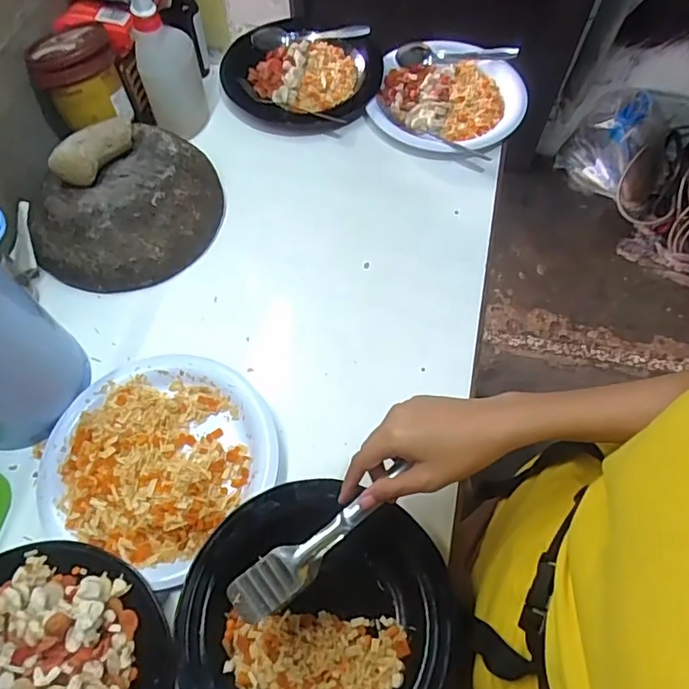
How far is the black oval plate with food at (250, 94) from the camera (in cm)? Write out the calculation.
Endpoints: (220, 69), (368, 69)
Physical size ≈ 21.3 cm
Size in the image = 368 − 220 = 148 px
Focal length ≈ 540 px
Depth = focal length × physical size ÷ size in the image = 540 × 21.3 ÷ 148 = 77.7 cm
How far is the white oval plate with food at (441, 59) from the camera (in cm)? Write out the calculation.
Endpoints: (374, 101), (527, 101)
Physical size ≈ 21.5 cm
Size in the image = 527 − 374 = 153 px
Depth = focal length × physical size ÷ size in the image = 540 × 21.5 ÷ 153 = 75.9 cm
